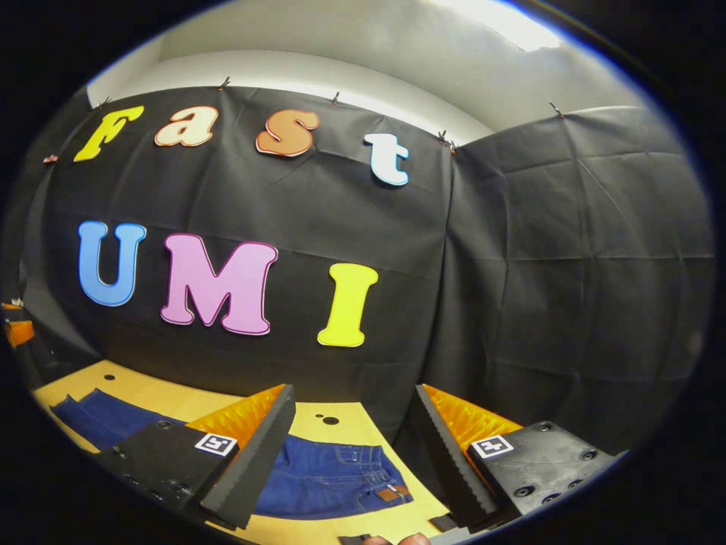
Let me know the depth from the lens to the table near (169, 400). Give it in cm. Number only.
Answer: 50.2
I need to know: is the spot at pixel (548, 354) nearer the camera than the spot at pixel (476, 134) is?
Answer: Yes.
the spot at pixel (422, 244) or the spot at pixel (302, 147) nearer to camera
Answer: spot at pixel (302, 147)
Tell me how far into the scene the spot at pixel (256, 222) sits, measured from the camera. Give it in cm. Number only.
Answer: 64.6
